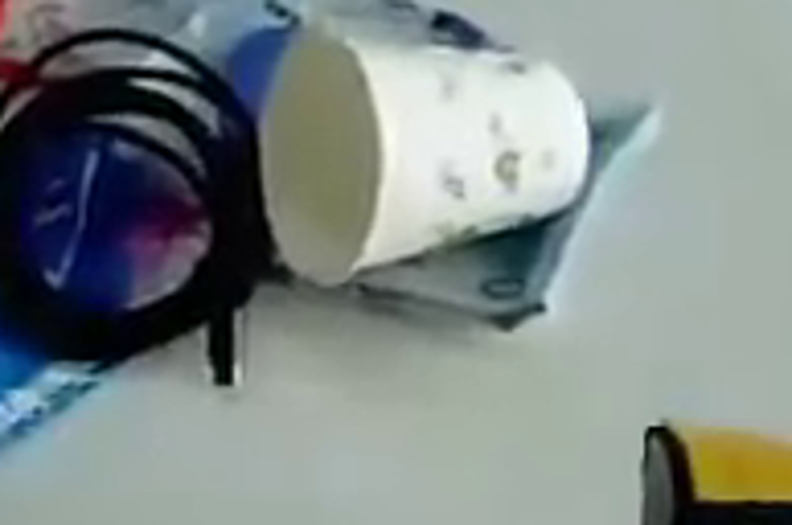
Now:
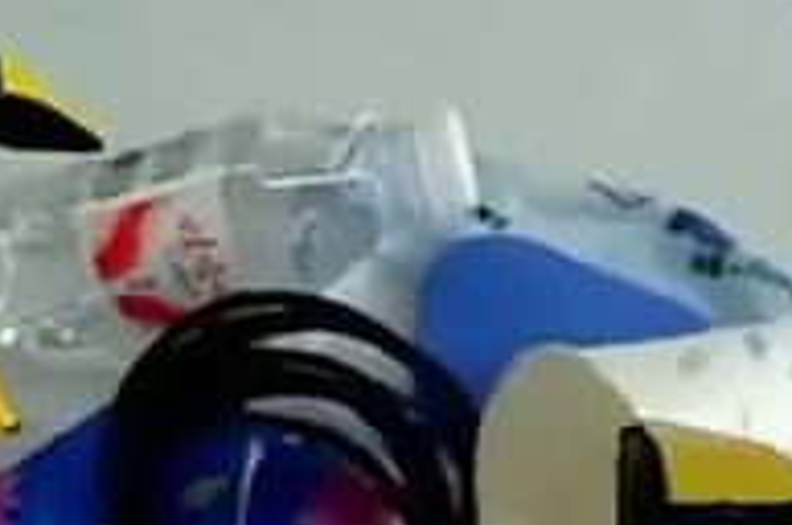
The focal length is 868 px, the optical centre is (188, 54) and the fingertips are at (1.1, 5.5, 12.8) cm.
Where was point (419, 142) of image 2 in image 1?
out of view
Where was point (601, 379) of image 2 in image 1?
[357, 65]
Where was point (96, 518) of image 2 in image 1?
out of view
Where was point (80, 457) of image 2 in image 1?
out of view
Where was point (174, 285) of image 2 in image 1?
[30, 42]
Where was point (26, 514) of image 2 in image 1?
out of view
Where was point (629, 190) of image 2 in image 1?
out of view
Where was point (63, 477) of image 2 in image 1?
out of view
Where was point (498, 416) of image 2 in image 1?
[274, 109]
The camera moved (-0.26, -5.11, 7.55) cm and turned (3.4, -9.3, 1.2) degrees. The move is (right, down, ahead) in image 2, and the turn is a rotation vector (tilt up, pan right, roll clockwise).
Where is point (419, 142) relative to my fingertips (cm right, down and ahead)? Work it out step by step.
Same point in image 1: out of view, so can't triangulate
Estimated depth ≈ 23.7 cm
Right of the camera ≈ 6.5 cm
Down from the camera ≈ 2.5 cm
Offset = (right, down, depth) - fingertips = (6.5, 2.5, 23.7) - (1.1, 5.5, 12.8) = (5.4, -3.0, 10.9) cm
Would the fingertips close on that exact spot? no
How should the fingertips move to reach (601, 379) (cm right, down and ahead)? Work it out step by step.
Same point in image 1: (357, 65)
Lens distortion: too large to triangulate
Estimated depth ≈ 13.8 cm
Right of the camera ≈ 7.6 cm
Down from the camera ≈ 6.0 cm
Offset = (right, down, depth) - fingertips = (7.6, 6.0, 13.8) - (1.1, 5.5, 12.8) = (6.5, 0.5, 1.0) cm
Would the fingertips close on that exact spot? no
